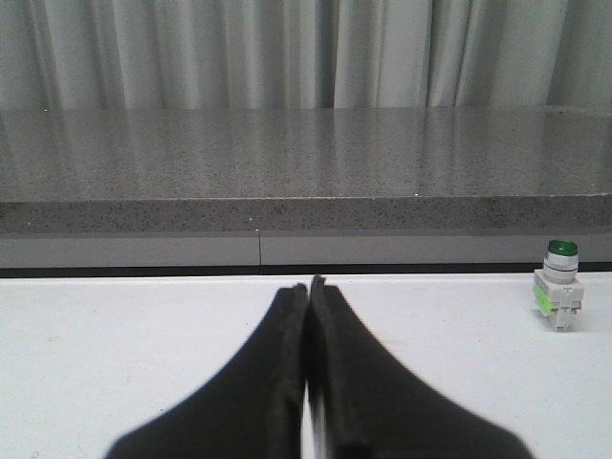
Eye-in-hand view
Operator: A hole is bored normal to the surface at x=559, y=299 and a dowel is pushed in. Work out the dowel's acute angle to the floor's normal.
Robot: roughly 89°
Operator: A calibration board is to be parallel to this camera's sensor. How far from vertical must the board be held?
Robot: roughly 23°
